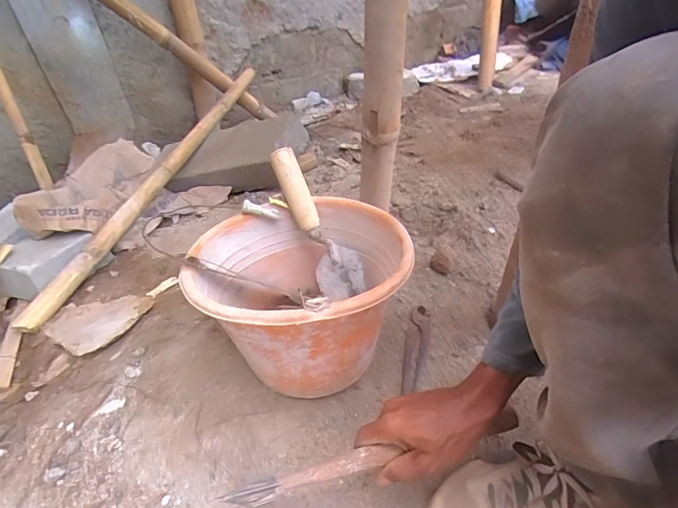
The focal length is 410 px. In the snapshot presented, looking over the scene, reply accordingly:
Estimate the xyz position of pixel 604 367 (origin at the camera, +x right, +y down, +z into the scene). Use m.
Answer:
(0.166, 0.071, 0.254)

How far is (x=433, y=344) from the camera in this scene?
2.088ft

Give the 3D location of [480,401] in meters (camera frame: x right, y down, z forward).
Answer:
(0.139, 0.146, 0.399)

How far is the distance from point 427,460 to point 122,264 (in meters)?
1.004

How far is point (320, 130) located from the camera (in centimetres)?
181.7

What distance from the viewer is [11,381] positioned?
780 mm

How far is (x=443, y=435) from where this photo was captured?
39.2cm

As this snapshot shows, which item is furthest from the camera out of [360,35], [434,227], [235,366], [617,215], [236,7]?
[360,35]

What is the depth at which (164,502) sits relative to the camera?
46.5 cm

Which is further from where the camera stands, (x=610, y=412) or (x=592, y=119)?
(x=610, y=412)

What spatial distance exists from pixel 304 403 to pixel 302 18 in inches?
68.21

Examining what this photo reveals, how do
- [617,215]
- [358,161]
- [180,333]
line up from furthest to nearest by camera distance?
[358,161] > [180,333] > [617,215]

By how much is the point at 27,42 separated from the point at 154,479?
159.9cm

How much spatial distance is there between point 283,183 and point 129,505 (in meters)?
0.455

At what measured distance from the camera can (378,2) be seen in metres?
0.611

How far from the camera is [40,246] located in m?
1.025

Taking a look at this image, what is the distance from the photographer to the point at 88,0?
1.427m

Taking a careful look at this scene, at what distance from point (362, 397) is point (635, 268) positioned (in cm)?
43.0

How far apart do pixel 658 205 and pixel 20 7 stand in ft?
6.347

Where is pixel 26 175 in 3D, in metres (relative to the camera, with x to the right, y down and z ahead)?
(-1.274, -0.316, 1.659)

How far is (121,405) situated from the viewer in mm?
605

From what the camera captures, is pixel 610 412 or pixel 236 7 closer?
pixel 610 412

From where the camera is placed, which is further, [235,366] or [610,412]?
[235,366]
